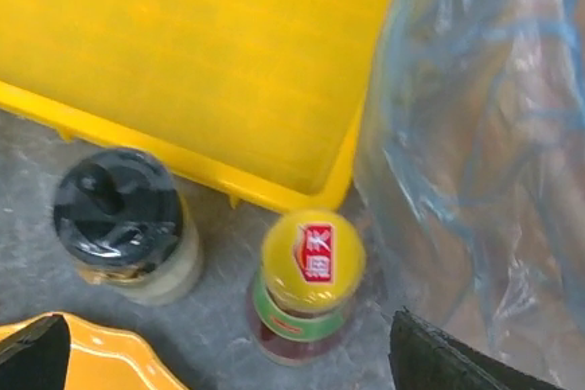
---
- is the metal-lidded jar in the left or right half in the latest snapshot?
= left
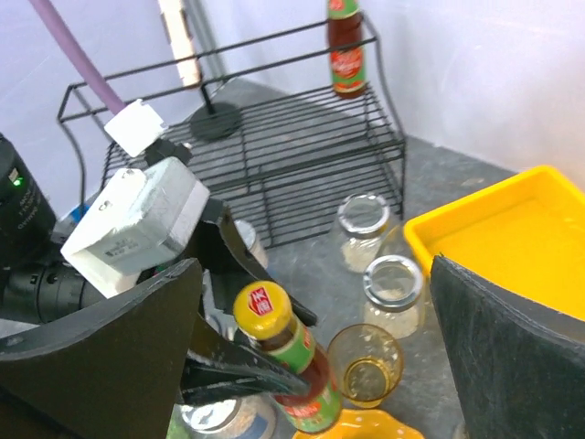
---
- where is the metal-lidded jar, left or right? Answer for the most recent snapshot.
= right
